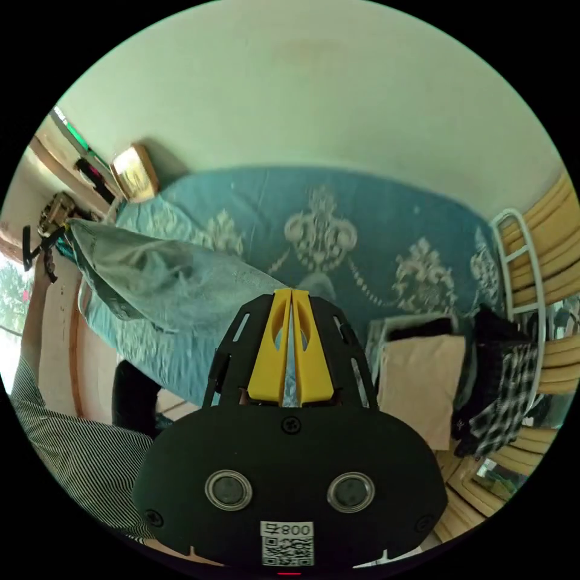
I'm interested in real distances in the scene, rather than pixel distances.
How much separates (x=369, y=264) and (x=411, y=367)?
304 millimetres

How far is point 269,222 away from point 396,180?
1.809 feet

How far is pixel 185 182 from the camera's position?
65.0cm

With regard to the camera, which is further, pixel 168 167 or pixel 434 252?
pixel 168 167

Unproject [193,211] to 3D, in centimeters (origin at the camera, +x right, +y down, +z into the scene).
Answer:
(-41.8, -35.2, 59.5)

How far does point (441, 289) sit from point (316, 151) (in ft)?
2.191

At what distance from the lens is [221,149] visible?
0.539m

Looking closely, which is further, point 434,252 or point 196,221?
point 196,221

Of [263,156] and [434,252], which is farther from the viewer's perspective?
[263,156]

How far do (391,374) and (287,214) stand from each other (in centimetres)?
55.3

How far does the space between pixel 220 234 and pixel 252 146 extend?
1.317ft

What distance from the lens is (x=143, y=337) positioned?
1.608ft

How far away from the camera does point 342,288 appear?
0.462m

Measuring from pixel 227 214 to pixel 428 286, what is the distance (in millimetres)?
733

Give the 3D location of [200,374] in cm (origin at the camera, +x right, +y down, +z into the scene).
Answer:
(-27.8, 24.6, 44.0)

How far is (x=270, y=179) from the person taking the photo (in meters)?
0.576

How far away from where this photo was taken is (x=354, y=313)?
1.451 ft

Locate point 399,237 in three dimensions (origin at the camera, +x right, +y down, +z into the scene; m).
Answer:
(0.356, -0.189, 0.473)

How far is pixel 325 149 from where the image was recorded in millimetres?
494

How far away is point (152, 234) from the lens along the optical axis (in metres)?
0.609

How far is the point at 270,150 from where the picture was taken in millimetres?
533
